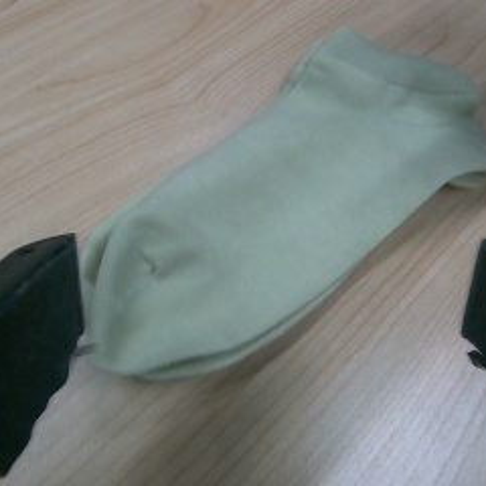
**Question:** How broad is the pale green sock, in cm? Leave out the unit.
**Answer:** 7.1

